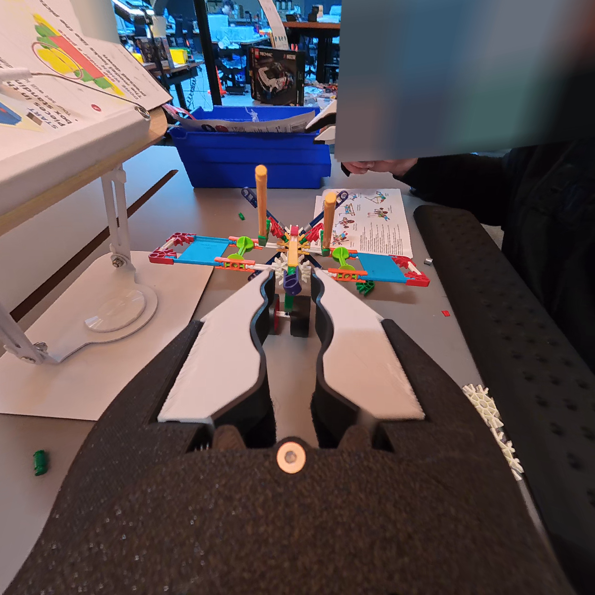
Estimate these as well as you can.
Q: how far away is the spot at (194, 89) from the spot at (293, 98)
Give it in cm. Tell me briefly.
A: 283.6 cm or so.
Q: Which is nearest the camera out of the spot at (293, 98) and the spot at (235, 204)? Answer in a sentence.
A: The nearer one is the spot at (235, 204).
Q: Say the depth of the spot at (194, 89). Give it in cm. Tell me briefly.
A: Roughly 338.4 cm.
Q: What's the z-distance of the spot at (46, 416) from the camera in cm? Answer in a sentence.
A: Its depth is about 21.4 cm.
Q: Pick the farther one: the spot at (374, 293) or the spot at (36, 243). Answer in a sentence.
A: It would be the spot at (36, 243).
Q: Tell me the distance between the camera and the spot at (318, 16). Give it in cm. Tell me briefly.
A: Roughly 210.1 cm from the viewpoint.
